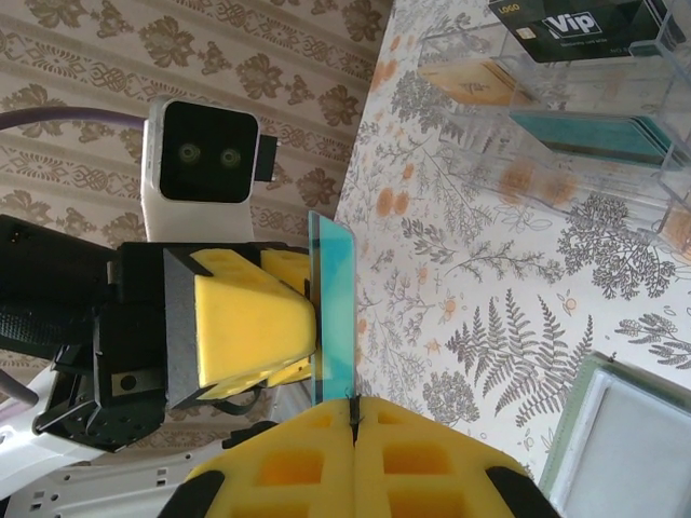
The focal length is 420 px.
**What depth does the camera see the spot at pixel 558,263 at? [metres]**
0.309

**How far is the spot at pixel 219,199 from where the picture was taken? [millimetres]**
175

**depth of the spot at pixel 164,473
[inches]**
16.0

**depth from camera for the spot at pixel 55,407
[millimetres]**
268

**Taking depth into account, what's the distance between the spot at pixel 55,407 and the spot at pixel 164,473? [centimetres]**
17.8

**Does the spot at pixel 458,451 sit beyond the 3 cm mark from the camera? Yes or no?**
yes

